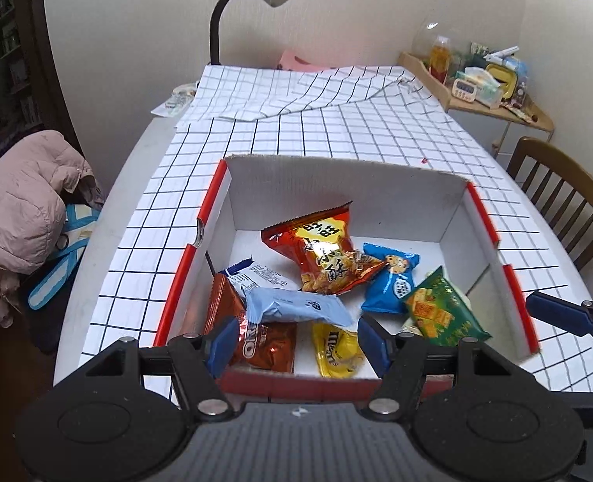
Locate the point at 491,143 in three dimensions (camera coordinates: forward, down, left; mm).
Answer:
(798, -340, -668)

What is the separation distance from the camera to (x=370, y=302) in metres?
0.28

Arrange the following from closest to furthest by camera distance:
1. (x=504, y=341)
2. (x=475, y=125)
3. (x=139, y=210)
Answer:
(x=504, y=341)
(x=139, y=210)
(x=475, y=125)

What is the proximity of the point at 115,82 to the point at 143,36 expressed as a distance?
197 mm

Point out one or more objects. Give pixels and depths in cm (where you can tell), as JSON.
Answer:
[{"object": "blue cookie packet", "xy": [392, 284], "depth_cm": 28.1}, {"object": "Oreo packet", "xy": [259, 338], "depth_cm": 21.9}, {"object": "cluttered side shelf", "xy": [481, 89], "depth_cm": 71.2}, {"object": "red-orange bag", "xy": [322, 253], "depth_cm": 27.0}, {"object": "white cardboard box", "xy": [341, 194], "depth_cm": 32.1}, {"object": "wooden chair", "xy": [586, 179]}]

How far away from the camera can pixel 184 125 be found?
0.56 meters

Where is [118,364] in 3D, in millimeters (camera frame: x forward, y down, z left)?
(78, 40, 59)

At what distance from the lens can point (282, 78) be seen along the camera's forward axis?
73.1 cm

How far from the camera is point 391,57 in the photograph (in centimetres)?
86.8

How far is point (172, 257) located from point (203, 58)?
787mm

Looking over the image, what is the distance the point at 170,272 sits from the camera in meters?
0.33

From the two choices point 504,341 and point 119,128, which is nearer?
point 504,341

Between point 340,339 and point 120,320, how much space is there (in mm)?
239

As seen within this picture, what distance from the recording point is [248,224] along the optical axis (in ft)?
1.18

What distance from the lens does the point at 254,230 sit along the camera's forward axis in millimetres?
367

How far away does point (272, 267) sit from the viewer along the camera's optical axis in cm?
33.3

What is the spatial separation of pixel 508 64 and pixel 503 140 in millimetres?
349

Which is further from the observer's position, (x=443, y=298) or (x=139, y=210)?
(x=139, y=210)
